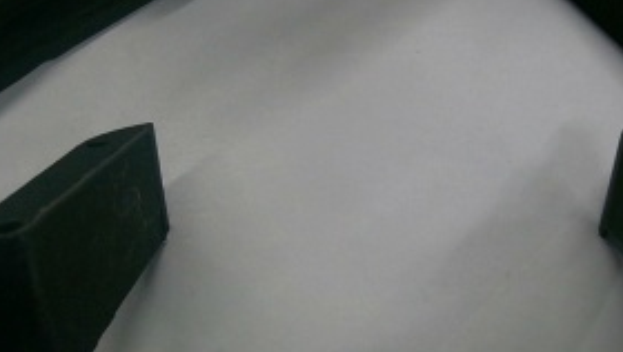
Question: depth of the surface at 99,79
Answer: roughly 11.8 cm

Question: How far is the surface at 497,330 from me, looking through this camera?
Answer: roughly 9.1 cm

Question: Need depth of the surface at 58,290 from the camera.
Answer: roughly 6.4 cm

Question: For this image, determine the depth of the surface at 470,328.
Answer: roughly 9.2 cm

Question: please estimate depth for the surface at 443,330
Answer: roughly 9.2 cm

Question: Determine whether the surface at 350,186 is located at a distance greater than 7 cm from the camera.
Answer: yep

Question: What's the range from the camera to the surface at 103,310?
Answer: roughly 7.3 cm

